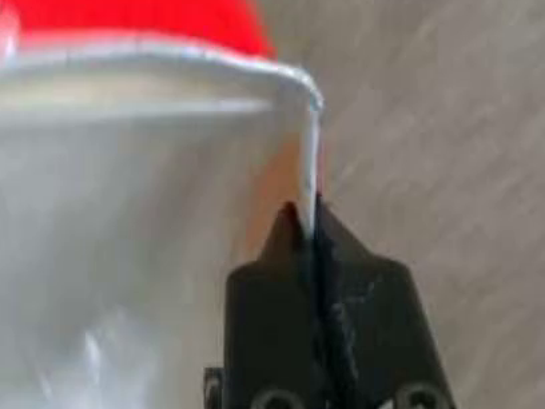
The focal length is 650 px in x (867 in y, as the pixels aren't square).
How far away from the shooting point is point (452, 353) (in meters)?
0.245

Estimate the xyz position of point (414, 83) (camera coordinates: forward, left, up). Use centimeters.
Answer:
(25.7, -5.5, 3.5)

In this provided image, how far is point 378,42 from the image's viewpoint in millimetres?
253

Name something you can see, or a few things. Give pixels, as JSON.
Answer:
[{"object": "crushed cup", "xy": [7, 171]}]

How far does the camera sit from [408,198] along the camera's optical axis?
0.248m

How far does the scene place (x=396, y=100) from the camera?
0.252 m

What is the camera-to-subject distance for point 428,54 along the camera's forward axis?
262mm

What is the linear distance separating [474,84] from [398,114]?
0.039 m

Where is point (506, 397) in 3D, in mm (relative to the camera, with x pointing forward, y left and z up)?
(251, -90, -56)

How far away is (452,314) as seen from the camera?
0.247 meters

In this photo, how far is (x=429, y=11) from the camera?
0.871ft

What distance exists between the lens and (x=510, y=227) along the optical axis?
10.45 inches
